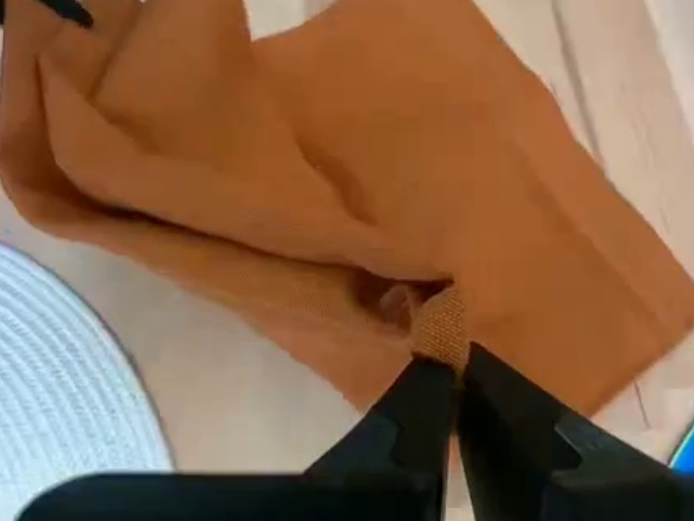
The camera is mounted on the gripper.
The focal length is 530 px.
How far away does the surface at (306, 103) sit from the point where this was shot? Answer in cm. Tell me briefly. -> Looks like 24.3 cm.
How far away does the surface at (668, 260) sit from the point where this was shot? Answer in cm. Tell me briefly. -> Looks like 21.7 cm.
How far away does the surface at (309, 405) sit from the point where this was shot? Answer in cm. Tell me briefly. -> Looks like 22.3 cm.
